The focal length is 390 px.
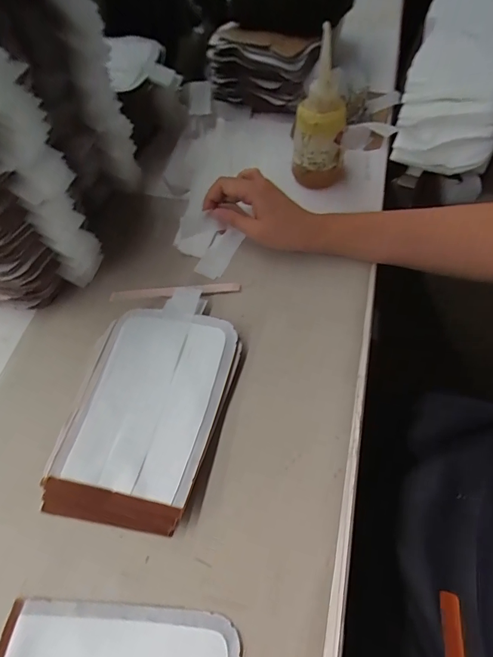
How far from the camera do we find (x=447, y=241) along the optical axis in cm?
40.3

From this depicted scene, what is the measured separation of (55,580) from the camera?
0.32 meters

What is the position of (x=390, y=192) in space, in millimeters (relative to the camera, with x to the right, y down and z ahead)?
(208, -196, 563)

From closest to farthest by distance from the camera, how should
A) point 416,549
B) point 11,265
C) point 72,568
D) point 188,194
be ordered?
point 72,568 < point 11,265 < point 416,549 < point 188,194

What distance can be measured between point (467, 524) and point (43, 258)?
504 millimetres

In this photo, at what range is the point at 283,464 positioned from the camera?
34.9 centimetres

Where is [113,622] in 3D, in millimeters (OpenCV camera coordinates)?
(-104, 230, 304)

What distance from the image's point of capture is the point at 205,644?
0.957 ft

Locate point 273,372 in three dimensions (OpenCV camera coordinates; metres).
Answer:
(0.028, 0.046, 0.402)

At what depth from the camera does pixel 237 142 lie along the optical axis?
57.3 centimetres

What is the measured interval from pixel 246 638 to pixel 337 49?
70.4 centimetres

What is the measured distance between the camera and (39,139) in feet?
1.09

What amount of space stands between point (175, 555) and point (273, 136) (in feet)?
1.74

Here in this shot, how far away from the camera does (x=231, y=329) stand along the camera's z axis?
1.304 ft

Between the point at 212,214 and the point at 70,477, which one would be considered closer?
the point at 70,477

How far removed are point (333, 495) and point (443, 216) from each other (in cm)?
29.4

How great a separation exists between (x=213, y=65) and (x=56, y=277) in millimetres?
384

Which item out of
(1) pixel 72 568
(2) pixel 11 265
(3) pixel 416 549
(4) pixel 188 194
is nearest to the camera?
(1) pixel 72 568

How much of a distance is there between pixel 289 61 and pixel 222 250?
11.07 inches

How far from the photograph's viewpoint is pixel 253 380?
39.4 centimetres

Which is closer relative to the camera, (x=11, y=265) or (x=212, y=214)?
(x=11, y=265)

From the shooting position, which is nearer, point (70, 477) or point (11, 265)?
point (70, 477)

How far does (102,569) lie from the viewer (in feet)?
1.06
